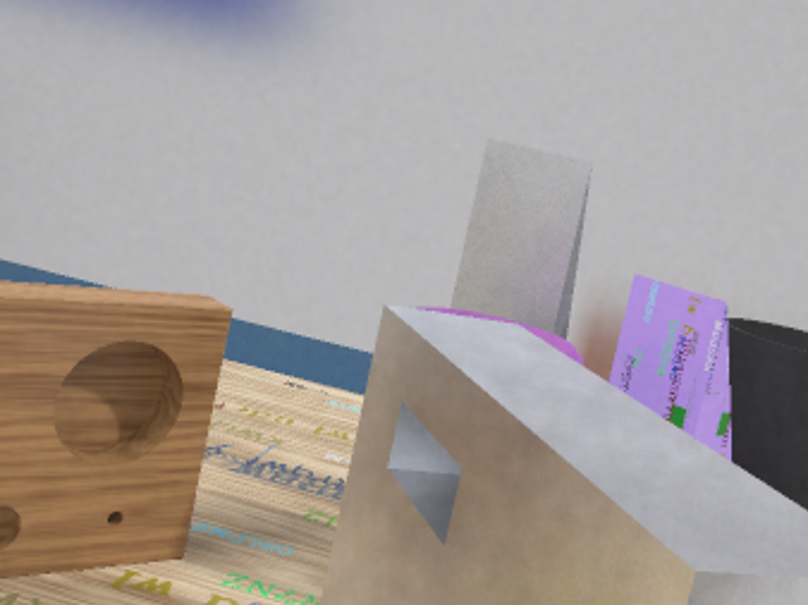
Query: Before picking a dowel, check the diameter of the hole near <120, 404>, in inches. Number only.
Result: 1.8
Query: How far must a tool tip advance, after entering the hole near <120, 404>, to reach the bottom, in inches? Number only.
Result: 0.7
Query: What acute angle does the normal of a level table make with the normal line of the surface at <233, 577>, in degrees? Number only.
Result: 0
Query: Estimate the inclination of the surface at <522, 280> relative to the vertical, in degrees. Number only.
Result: 0
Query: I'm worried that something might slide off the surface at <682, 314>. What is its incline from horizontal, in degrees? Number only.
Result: 90
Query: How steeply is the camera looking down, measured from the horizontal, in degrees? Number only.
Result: 10
